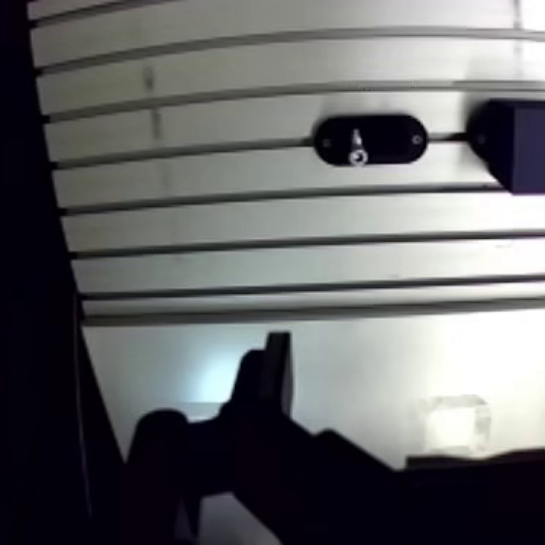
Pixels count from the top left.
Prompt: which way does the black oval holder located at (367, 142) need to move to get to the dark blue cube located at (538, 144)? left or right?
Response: right

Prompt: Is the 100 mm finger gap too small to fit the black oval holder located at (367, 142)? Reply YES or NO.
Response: NO

